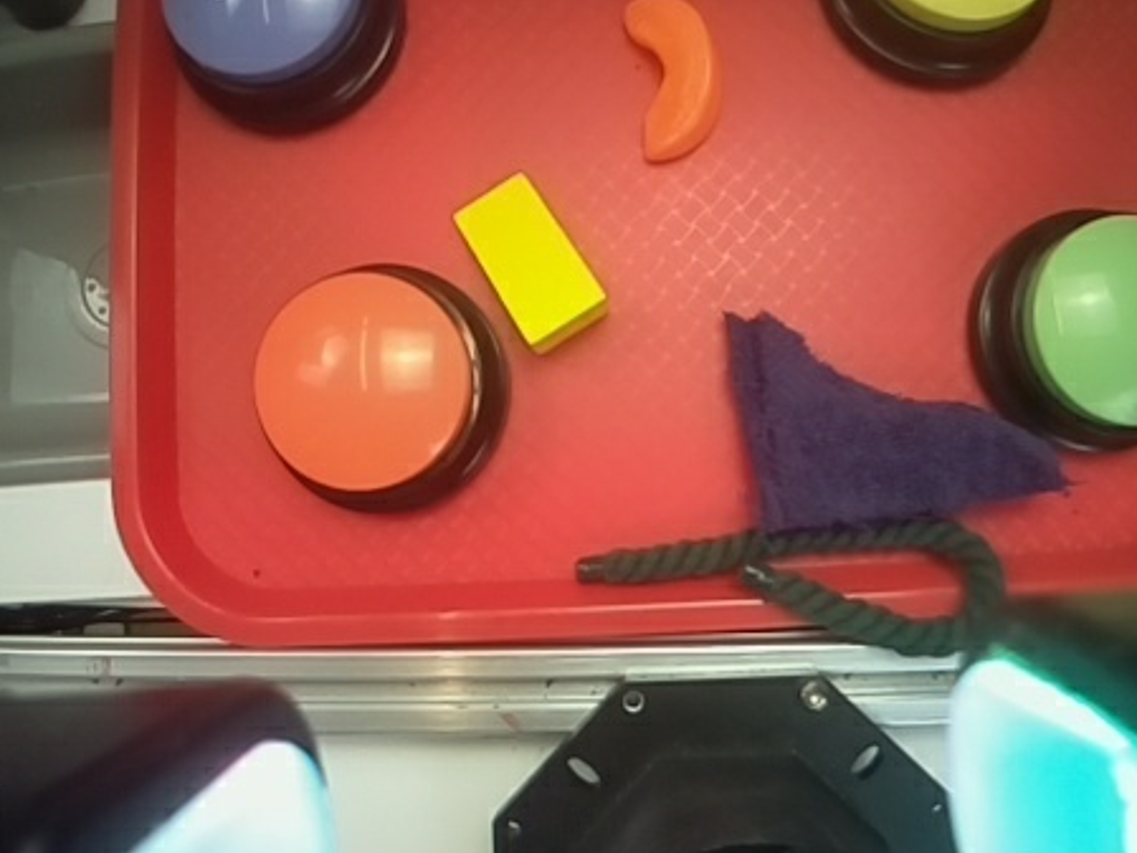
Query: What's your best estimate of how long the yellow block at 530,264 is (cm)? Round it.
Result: About 6 cm.
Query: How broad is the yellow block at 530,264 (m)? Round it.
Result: That'd be about 0.03 m.
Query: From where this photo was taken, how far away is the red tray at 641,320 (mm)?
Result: Close to 306 mm.
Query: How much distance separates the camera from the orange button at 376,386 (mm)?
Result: Somewhere near 282 mm.
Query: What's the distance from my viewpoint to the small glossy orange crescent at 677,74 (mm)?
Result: About 303 mm from the camera.
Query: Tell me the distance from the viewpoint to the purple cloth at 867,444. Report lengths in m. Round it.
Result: Roughly 0.29 m.
